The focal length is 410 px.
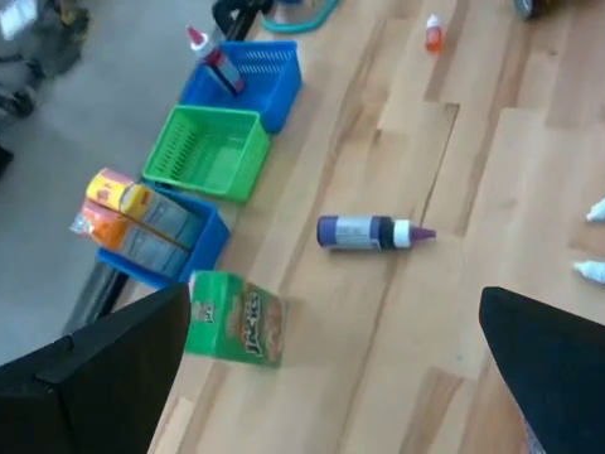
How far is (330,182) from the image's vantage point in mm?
490

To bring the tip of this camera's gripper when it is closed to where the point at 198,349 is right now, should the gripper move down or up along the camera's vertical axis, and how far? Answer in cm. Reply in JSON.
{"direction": "down", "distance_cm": 8.2}

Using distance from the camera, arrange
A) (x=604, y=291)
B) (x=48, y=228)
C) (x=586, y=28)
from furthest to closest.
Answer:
(x=48, y=228)
(x=586, y=28)
(x=604, y=291)

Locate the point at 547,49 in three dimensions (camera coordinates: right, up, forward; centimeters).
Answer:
(26.8, 19.4, 44.6)

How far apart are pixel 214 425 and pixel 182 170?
340 mm

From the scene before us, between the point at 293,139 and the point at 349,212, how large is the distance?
0.139m

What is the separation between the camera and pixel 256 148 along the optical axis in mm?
511

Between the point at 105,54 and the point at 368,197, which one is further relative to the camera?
the point at 105,54

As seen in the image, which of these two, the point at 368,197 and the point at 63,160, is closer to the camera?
the point at 368,197

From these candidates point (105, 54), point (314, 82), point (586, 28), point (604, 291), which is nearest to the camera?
point (604, 291)

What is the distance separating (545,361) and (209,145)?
558 millimetres

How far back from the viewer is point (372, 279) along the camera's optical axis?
42.6 centimetres

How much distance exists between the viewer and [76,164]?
2149 millimetres

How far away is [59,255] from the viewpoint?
192.4 centimetres

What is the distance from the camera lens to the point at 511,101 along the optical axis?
1.442 ft

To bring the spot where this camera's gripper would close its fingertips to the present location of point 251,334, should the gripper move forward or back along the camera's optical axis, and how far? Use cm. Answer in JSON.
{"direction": "forward", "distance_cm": 27.1}

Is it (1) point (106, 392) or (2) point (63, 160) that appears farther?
(2) point (63, 160)

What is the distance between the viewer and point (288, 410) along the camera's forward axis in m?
0.410

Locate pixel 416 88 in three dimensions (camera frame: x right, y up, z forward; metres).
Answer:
(0.137, 0.166, 0.493)

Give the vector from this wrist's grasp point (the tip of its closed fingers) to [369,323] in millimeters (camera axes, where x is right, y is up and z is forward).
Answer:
(58, -77, 301)

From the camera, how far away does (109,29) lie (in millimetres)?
2543

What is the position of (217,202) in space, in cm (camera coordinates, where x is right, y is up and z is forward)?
(-11.4, 3.3, 54.8)

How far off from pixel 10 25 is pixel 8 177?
119.7cm

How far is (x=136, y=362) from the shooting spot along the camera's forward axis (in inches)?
3.11

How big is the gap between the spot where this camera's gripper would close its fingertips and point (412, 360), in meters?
0.307

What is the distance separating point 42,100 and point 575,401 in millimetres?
3098

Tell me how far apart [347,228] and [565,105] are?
256mm
